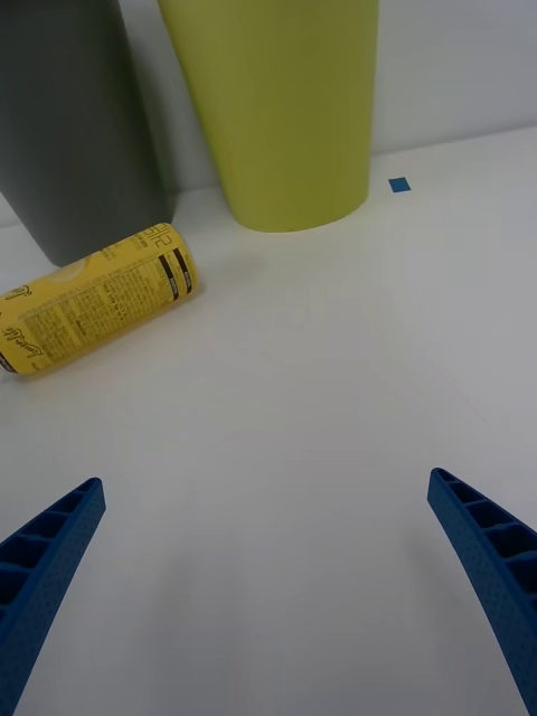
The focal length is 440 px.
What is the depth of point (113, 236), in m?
0.465
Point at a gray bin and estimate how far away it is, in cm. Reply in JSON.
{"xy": [66, 123], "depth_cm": 37.9}
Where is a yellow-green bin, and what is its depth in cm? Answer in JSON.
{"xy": [280, 102], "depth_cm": 35.9}
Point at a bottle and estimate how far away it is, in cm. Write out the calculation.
Location: (94, 297)
Endpoints: (74, 263), (109, 339)
Span in the image = sqrt((109 - 74)^2 + (339 - 263)^2) = 84 px
True span: about 6.5 cm
Depth = focal length * true span / span in the image = 440 * 6.5 / 84 = 34.0 cm
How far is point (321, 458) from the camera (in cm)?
24.8
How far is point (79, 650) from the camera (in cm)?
19.7
